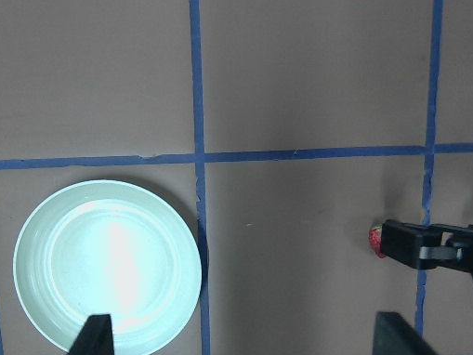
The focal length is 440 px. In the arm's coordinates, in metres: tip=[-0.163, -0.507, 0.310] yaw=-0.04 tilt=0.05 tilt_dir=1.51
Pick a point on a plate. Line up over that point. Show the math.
Plate: pixel (103, 247)
Spot straight below the gripper: (228, 213)
Gap right in the picture ≈ -0.134 m
Gap up in the picture ≈ -0.035 m
Picture right, in the arm's axes = (cos(yaw), sin(yaw)) = (cos(-0.04), sin(-0.04)) = (0.999, -0.040)
Picture up, in the arm's axes = (-sin(yaw), cos(yaw)) = (0.040, 0.999)
Move = gap right × picture right + gap up × picture up = -0.134 × (0.999, -0.040) + (-0.035) × (0.040, 0.999) = (-0.135, -0.030) m
Goal = tip + move = (-0.163, -0.507) + (-0.135, -0.030) = (-0.298, -0.537) m
Distance to move = √((-0.135)² + (-0.030)²) = 0.138 m
Lined up before the move (within 0.02 m)? 0.138 ≥ 0.02, so no
